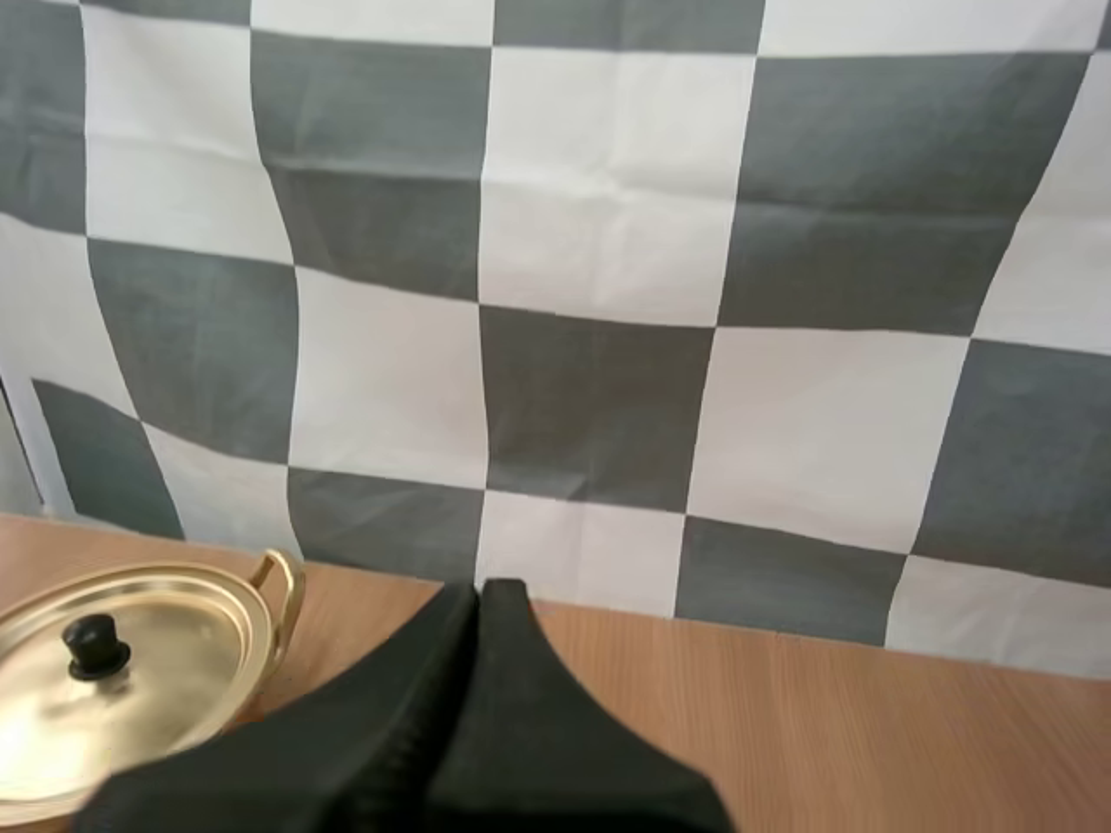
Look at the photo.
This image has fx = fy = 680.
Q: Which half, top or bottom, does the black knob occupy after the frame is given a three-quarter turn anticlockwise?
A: top
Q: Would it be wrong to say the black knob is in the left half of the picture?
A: no
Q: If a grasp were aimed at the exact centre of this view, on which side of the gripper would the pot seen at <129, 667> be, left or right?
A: left
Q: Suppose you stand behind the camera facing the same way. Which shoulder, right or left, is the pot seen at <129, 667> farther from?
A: right
